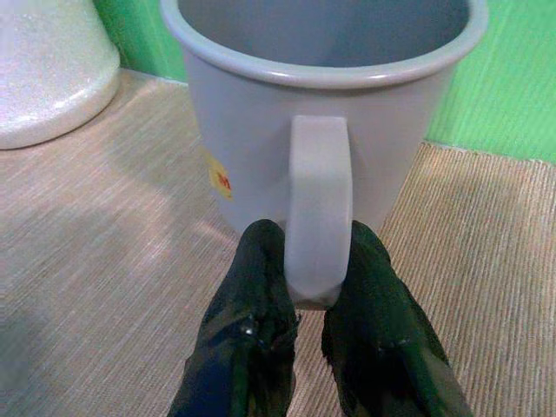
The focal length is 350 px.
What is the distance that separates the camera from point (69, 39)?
0.569 ft

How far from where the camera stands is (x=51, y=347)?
0.121 meters

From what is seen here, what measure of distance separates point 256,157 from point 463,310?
0.286ft

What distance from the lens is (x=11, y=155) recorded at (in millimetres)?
189

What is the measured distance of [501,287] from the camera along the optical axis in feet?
0.403

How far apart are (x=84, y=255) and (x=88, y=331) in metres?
0.034

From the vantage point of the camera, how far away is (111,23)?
0.213 meters

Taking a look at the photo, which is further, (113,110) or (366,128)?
(113,110)

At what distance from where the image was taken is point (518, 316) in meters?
0.116

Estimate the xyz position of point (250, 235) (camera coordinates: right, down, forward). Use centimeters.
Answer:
(-0.6, 0.7, 8.0)

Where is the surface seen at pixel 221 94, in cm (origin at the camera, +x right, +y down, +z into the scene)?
(-1.4, -2.8, 8.9)

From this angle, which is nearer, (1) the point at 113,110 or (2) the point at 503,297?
(2) the point at 503,297

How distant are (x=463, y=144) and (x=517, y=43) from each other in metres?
0.049

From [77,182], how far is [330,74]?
14.9cm

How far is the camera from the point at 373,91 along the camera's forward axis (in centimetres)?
7.7

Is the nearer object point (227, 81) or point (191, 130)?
point (227, 81)

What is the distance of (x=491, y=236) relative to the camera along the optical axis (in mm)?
135

